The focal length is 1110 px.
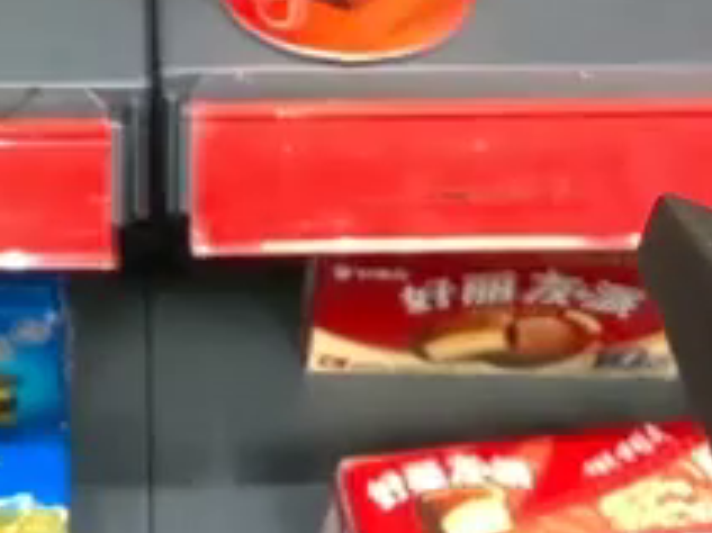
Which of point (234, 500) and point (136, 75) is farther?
point (234, 500)

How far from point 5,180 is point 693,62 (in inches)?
6.87

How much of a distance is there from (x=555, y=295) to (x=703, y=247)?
485 millimetres

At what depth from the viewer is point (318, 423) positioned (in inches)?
24.31

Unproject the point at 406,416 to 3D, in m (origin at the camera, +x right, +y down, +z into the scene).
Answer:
(0.026, 0.083, 0.627)

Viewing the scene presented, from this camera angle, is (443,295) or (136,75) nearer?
(136,75)

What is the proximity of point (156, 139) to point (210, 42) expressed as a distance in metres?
0.029

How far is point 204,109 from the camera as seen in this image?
274mm

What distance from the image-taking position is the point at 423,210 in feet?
0.955

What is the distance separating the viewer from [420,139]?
0.931 feet

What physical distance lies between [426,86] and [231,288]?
0.398 metres

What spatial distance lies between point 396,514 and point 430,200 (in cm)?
24.7

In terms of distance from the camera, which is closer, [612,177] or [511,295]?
[612,177]

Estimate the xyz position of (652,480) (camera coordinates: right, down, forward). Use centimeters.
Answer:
(12.9, 9.6, 52.3)

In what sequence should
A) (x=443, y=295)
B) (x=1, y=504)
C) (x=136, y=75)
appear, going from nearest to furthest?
(x=136, y=75)
(x=1, y=504)
(x=443, y=295)

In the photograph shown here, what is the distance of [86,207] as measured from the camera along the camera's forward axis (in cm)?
27.1

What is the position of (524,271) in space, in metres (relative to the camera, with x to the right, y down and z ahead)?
(0.083, 0.003, 0.584)

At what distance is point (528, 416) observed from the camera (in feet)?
2.084

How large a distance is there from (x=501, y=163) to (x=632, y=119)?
0.034m

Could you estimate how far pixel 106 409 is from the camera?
0.606 metres

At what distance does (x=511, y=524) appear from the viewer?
1.658ft

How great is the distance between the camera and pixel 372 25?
276 mm

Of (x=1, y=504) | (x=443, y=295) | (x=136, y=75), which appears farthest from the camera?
(x=443, y=295)
